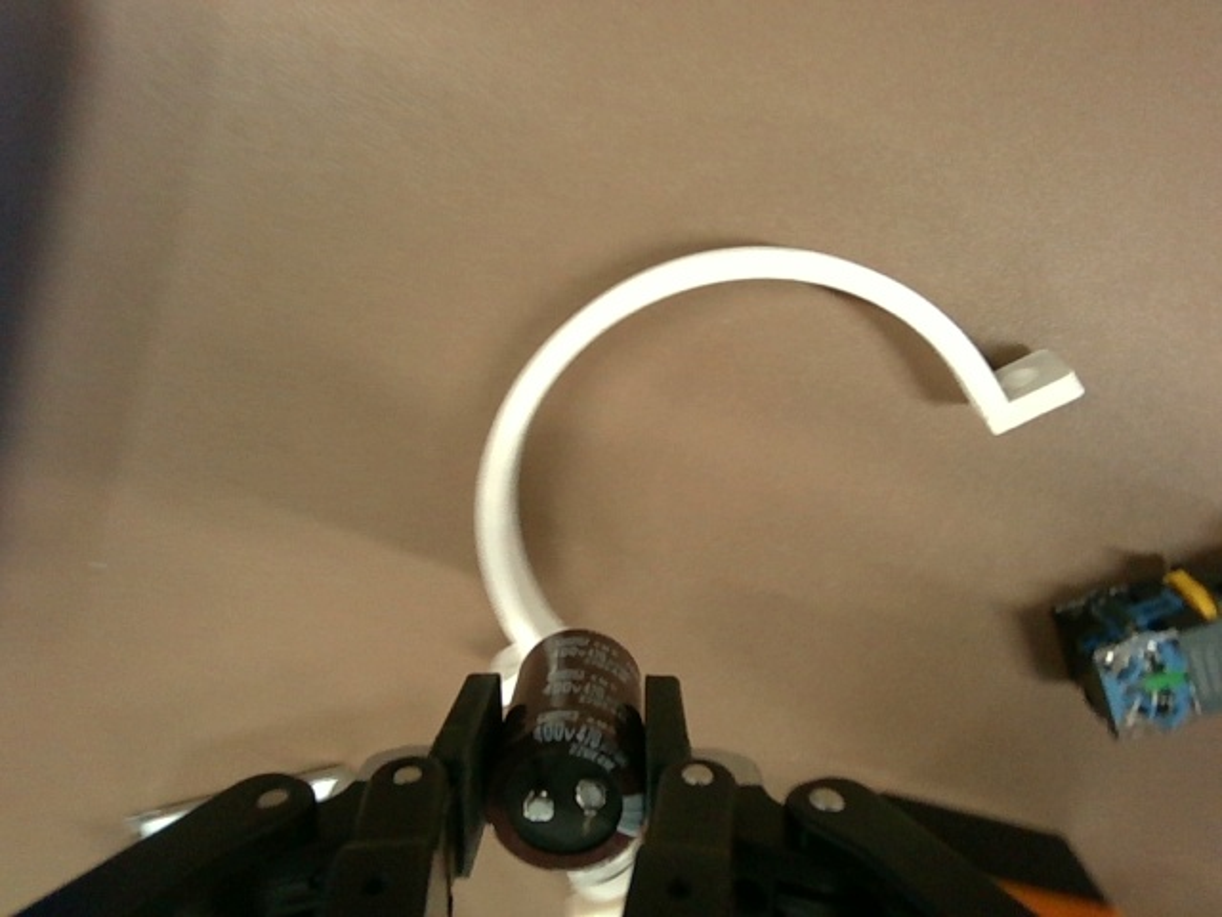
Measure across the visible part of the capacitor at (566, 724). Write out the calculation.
Physical size ≈ 4.9 cm
Edge pixels: (566, 631), (566, 868)
Size in pixels = 868 - 631 = 237 px
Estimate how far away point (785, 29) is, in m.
0.19
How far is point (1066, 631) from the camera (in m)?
0.24
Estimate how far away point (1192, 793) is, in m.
0.26
